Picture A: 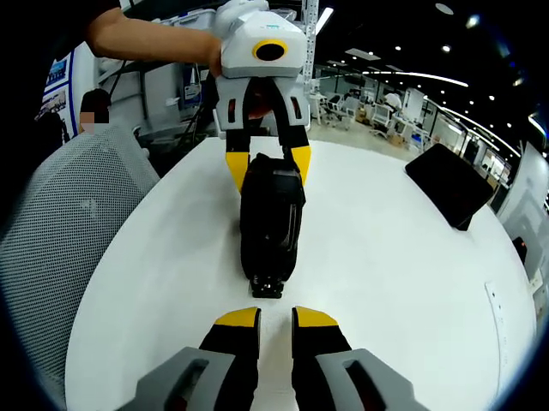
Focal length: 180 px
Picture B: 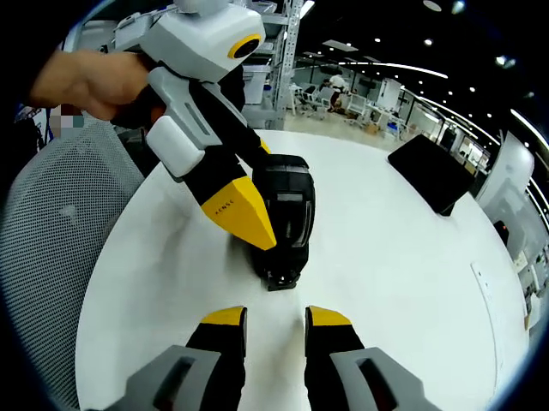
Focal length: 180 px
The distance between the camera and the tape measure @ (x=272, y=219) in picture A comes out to 13.1 centimetres.
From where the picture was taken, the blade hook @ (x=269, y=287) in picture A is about 14.2 centimetres away.
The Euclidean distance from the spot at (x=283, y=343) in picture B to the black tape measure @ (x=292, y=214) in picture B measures 9.9 centimetres.
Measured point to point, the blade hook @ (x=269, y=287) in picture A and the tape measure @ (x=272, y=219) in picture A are 5.8 centimetres apart.
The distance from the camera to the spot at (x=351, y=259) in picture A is 17.7 centimetres.
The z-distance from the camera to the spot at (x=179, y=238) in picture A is 18.5 centimetres.
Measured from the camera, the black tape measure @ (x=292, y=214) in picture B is 12.4 centimetres away.
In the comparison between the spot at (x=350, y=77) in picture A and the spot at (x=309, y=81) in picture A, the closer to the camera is the spot at (x=309, y=81) in picture A.
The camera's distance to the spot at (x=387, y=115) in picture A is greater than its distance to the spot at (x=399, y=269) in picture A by 296.8 centimetres.
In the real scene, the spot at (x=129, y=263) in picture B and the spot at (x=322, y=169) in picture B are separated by 32.9 centimetres, point to point.
